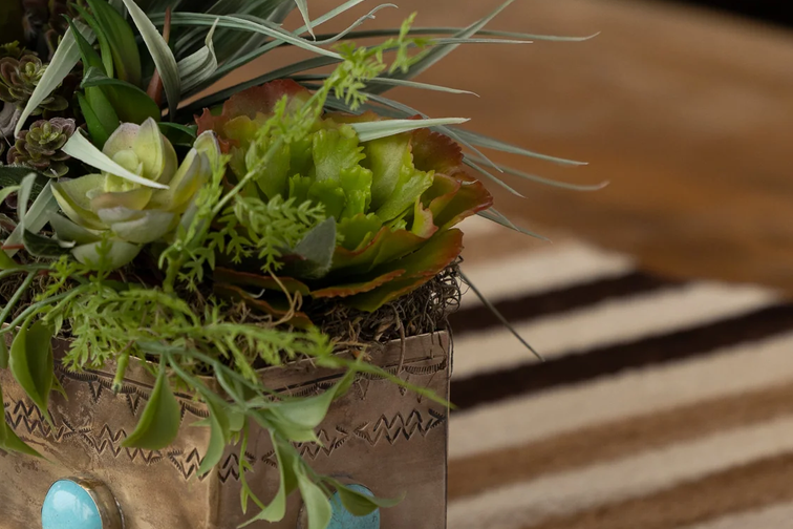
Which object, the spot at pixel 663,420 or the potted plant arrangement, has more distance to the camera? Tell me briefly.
The spot at pixel 663,420, I'd say.
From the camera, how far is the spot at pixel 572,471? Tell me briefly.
1.26 m.
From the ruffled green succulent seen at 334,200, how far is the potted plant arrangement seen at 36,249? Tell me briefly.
Roughly 0.10 m.
